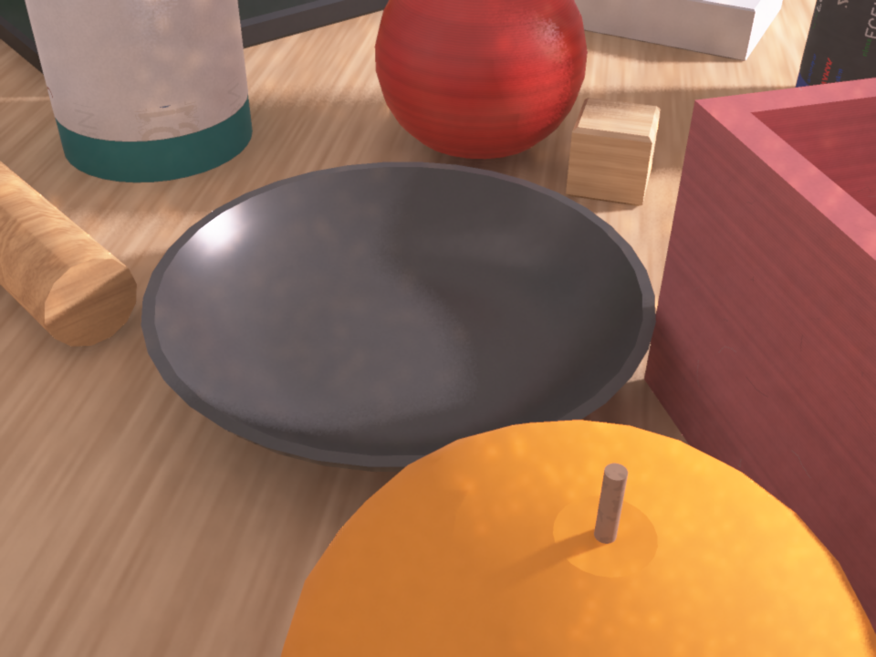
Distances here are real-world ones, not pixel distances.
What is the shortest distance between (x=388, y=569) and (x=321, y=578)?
0.014m

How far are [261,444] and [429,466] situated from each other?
0.074 m

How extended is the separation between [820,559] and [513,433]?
0.041 meters

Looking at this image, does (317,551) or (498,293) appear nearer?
(317,551)

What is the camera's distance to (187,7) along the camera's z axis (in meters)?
0.294

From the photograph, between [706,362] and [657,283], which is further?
[657,283]

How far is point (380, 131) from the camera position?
0.350 m

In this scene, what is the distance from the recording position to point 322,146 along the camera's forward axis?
341 mm

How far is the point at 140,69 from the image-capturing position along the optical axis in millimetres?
297

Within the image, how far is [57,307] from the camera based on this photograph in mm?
240

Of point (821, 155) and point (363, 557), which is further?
point (821, 155)

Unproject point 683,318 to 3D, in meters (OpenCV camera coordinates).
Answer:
(0.055, -0.002, 0.220)

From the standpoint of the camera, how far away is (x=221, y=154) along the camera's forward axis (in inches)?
12.92

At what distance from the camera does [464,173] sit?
281mm

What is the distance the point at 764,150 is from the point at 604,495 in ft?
0.336

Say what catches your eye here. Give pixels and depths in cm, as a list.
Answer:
- block (612, 151): 30.1 cm

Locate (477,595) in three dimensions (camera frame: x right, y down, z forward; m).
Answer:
(0.004, 0.029, 0.106)

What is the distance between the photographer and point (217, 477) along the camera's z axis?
218 mm
